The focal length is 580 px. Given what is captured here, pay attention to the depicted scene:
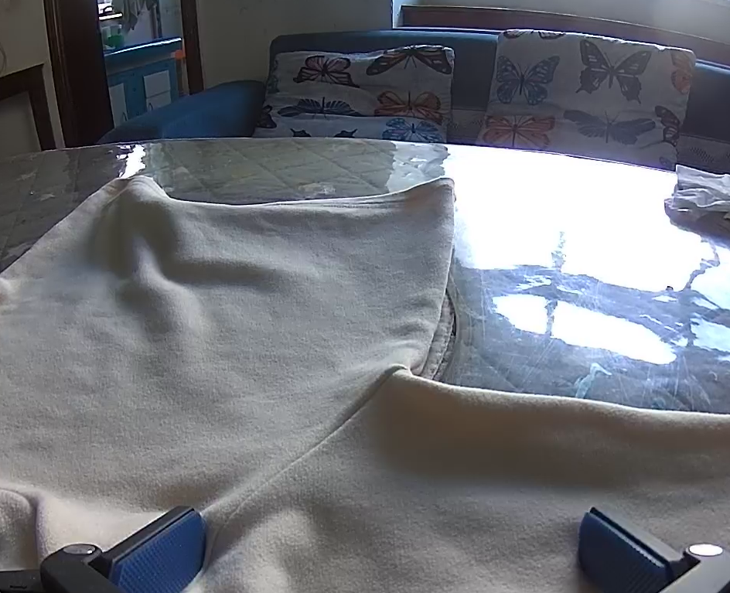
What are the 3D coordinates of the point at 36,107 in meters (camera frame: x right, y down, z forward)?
(-1.601, -0.979, 2.395)

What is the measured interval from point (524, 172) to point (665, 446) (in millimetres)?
319

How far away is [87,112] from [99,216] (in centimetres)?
257.6

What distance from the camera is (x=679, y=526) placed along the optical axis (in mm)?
141

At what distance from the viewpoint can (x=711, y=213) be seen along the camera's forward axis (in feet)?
1.222

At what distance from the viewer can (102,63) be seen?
8.244ft

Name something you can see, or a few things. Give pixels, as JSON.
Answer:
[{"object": "glass-covered table", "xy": [624, 277]}]

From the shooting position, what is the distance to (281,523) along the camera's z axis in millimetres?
147

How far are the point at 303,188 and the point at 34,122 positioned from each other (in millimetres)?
2694

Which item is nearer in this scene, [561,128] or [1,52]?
[561,128]

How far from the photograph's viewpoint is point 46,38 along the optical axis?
2224mm

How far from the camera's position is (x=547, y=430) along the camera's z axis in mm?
169

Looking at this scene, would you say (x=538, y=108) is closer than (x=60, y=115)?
Yes

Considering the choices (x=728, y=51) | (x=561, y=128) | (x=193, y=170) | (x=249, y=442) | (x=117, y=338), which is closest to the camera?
(x=249, y=442)

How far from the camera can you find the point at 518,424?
170 millimetres

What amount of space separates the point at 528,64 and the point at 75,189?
145.4 centimetres

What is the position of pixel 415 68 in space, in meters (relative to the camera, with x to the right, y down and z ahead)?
(0.149, -0.717, 1.697)

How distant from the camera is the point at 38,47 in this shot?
7.405ft
